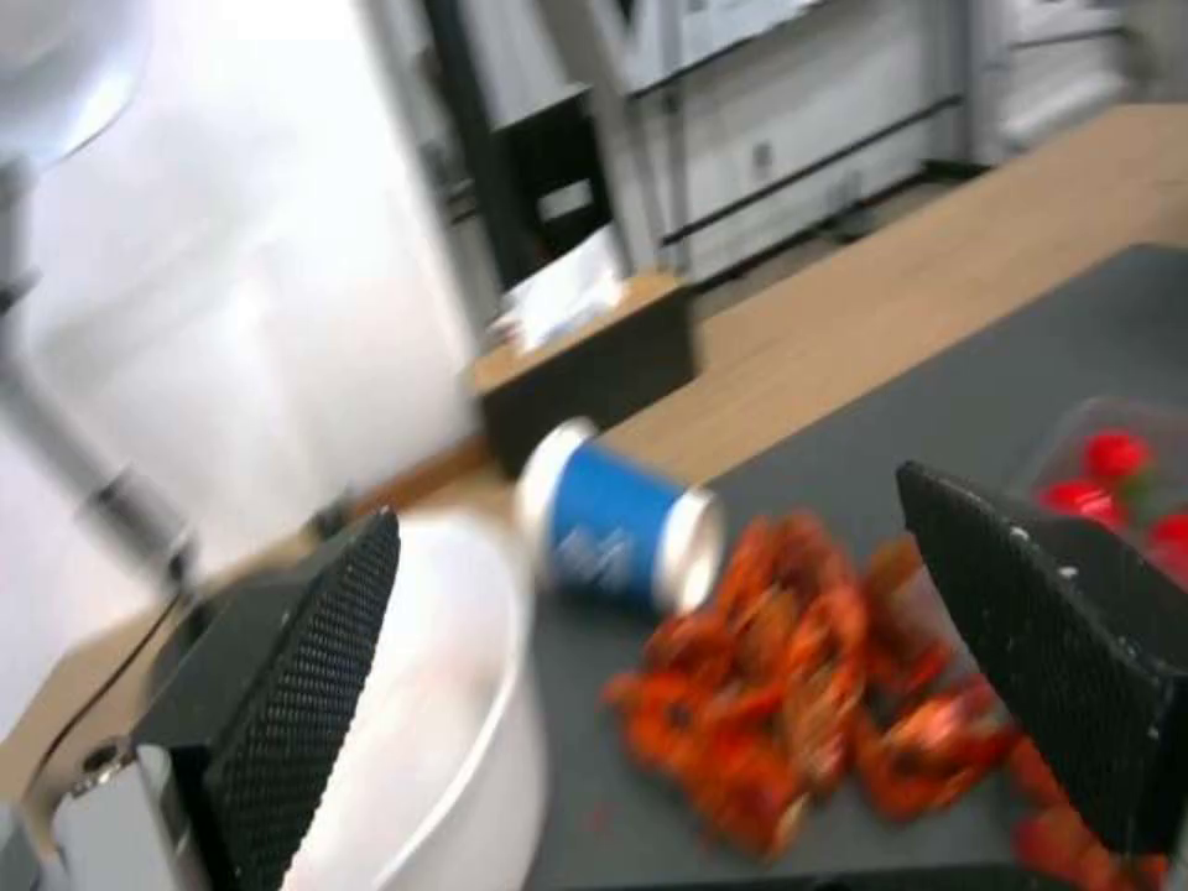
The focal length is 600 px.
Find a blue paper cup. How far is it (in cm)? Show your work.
Pixel: (613, 530)
Edge pixels: (521, 476), (711, 587)
Apparent size = √((711 − 521)² + (587 − 476)²) = 220 px
Actual size ≈ 13.7 cm
Distance = focal length × actual size / apparent size = 600 × 13.7 / 220 = 37.4 cm
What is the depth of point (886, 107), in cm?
283.8
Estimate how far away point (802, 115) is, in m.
2.752
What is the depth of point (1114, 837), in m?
0.074
